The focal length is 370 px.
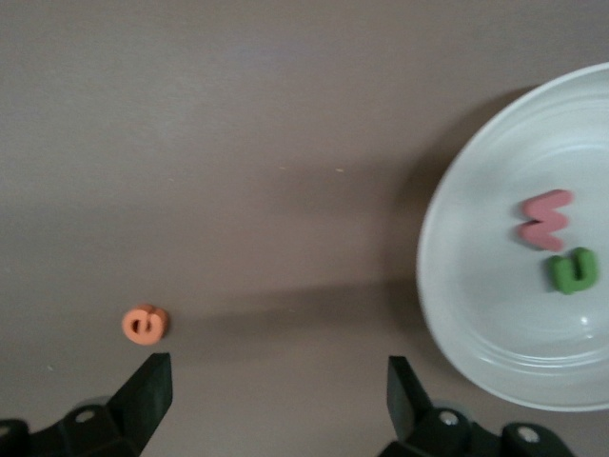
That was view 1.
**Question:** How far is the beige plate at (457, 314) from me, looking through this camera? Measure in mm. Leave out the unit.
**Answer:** 224

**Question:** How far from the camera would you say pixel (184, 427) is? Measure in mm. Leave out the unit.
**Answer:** 264

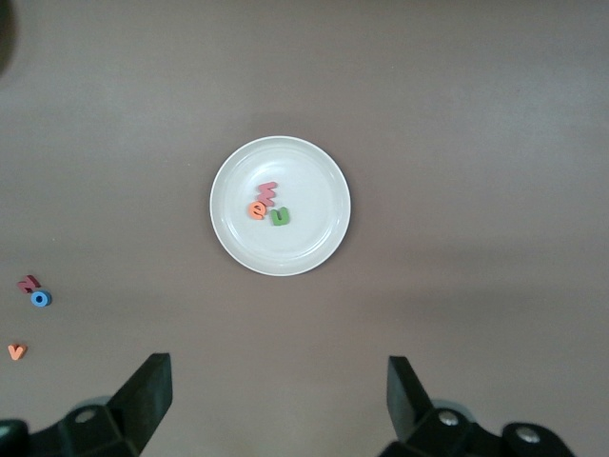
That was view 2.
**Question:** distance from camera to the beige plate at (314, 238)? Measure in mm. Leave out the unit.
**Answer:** 547

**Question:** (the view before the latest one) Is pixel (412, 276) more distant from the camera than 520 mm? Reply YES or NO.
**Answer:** NO

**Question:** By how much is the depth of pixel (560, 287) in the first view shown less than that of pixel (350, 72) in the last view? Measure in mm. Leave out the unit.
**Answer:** 294

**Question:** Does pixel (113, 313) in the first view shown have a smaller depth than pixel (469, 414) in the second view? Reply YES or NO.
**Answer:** YES

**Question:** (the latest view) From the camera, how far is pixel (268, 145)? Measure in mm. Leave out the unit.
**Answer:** 517

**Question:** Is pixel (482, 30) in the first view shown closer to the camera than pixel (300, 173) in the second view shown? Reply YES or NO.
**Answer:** YES

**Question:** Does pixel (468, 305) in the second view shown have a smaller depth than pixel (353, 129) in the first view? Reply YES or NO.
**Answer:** NO

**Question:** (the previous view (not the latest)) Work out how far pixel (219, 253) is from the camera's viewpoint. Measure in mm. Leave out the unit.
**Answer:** 230

